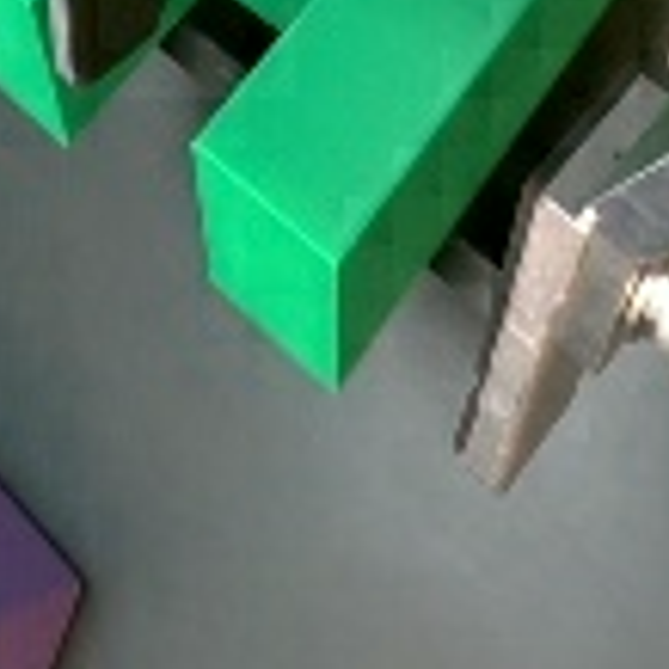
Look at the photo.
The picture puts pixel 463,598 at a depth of 237 mm.
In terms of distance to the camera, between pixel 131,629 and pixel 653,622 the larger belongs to pixel 131,629.
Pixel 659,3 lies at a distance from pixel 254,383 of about 118 mm.
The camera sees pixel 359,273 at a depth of 157 mm.
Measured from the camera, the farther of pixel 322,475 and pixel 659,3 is pixel 322,475.
